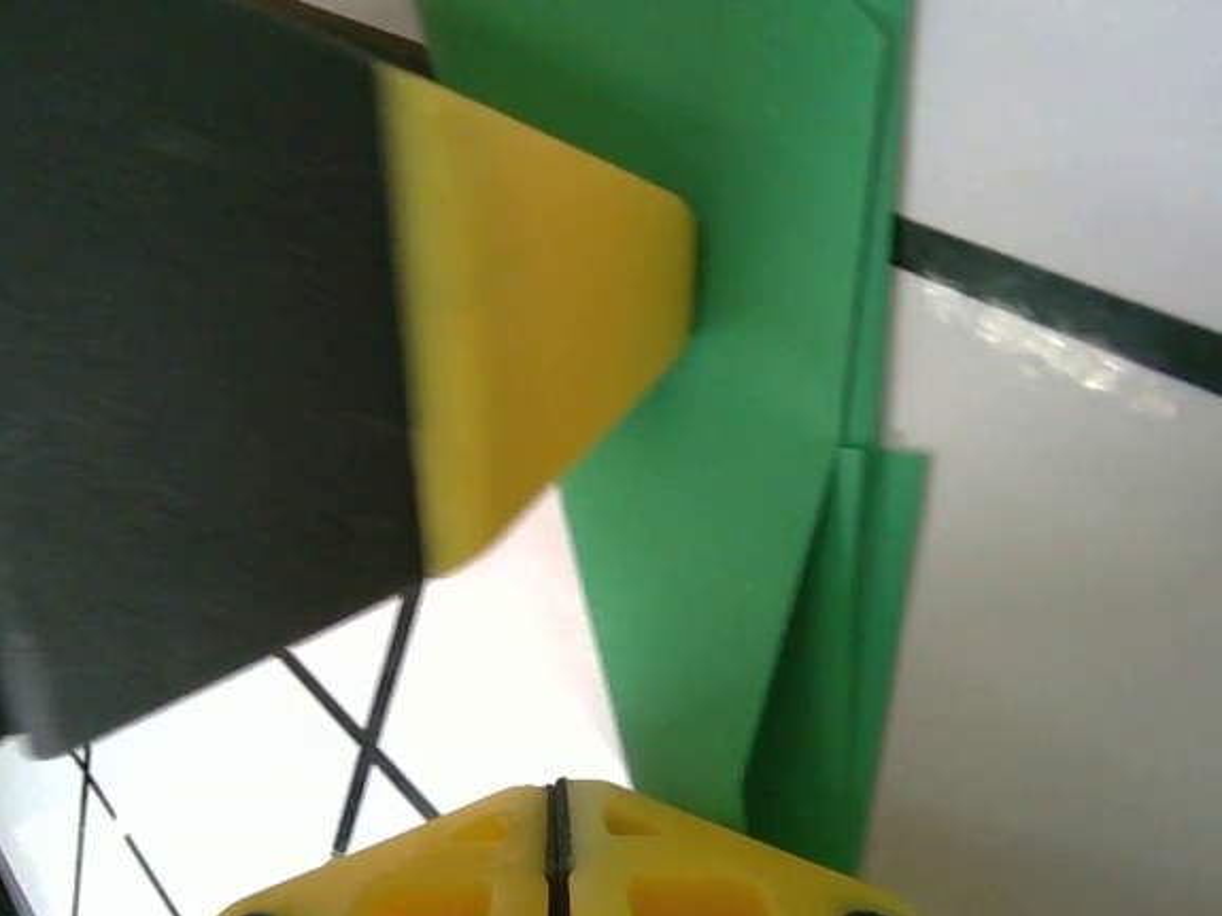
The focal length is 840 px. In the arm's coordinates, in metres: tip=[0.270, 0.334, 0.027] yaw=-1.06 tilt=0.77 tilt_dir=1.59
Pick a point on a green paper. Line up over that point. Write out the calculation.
Green paper: at (742, 105)
Spot straight below the gripper: (631, 786)
Gap right in the picture: about 0.017 m
Gap up in the picture: about 0.075 m
Picture right, in the arm's axes = (cos(yaw), sin(yaw)) = (cos(-1.06), sin(-1.06)) = (0.489, -0.872)
Picture up, in the arm's axes = (-sin(yaw), cos(yaw)) = (0.872, 0.489)
Move = gap right * picture right + gap up * picture up = 0.017 * (0.489, -0.872) + 0.075 * (0.872, 0.489) = (0.074, 0.022) m
Target = tip + move = (0.270, 0.334) + (0.074, 0.022) = (0.344, 0.356) m
Distance to move = sqrt(0.074^2 + 0.022^2) = 0.077 m
Lined up before moving (within 0.02 m)? 0.077 >= 0.02, so no
